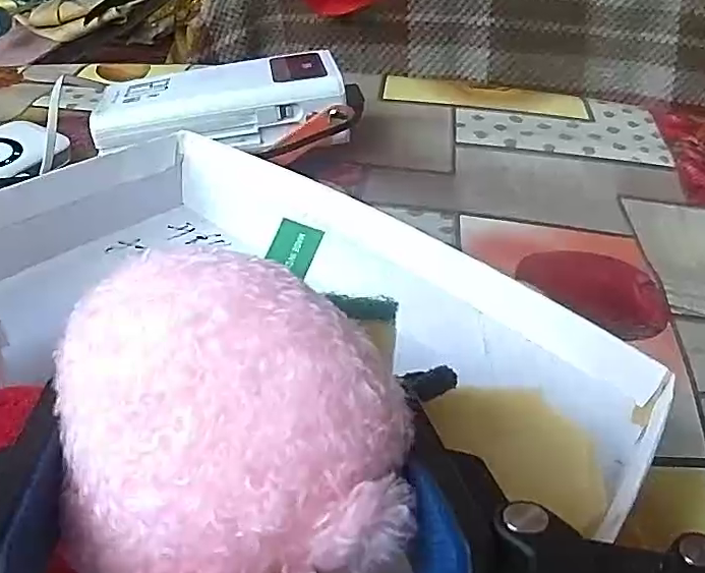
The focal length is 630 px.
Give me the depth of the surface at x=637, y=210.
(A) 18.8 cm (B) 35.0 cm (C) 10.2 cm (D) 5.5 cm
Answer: (B)
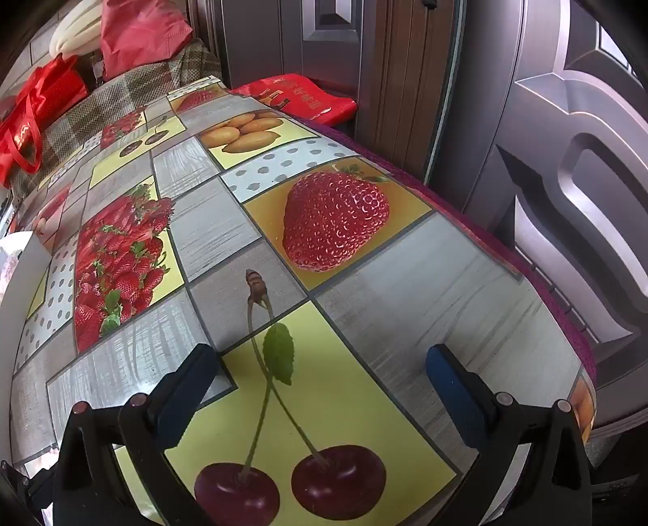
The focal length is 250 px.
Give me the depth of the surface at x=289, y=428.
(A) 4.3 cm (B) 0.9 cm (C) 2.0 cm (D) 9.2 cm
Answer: (D)
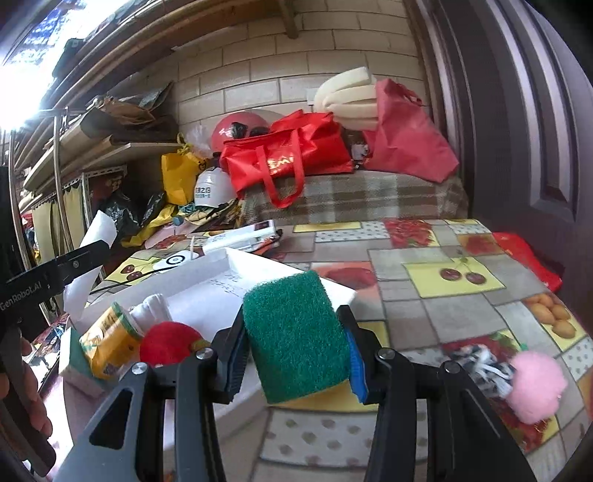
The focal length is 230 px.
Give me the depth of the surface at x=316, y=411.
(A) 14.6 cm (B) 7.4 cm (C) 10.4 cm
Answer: (A)
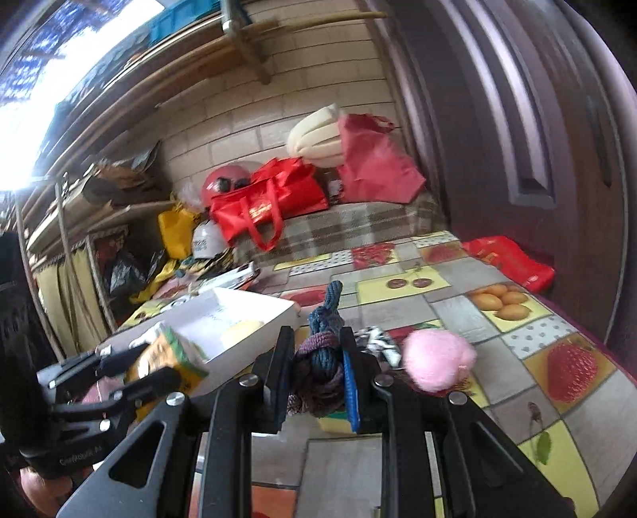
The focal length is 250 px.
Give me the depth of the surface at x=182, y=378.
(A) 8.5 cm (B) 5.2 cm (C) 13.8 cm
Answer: (C)
